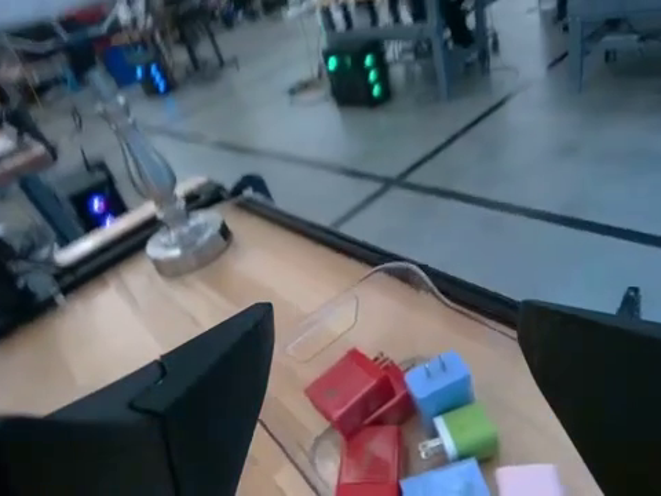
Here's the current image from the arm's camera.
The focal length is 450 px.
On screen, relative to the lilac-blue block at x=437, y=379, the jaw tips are higher.
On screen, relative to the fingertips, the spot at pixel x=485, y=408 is lower.
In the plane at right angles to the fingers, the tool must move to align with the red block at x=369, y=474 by 0.2 inches left and 8.0 inches down.
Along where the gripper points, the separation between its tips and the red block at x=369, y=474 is 5.5 inches.
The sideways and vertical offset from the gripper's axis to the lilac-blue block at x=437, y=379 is 1.8 inches right and 6.1 inches down.
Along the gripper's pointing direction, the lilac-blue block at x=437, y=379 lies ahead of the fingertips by 7.1 inches.
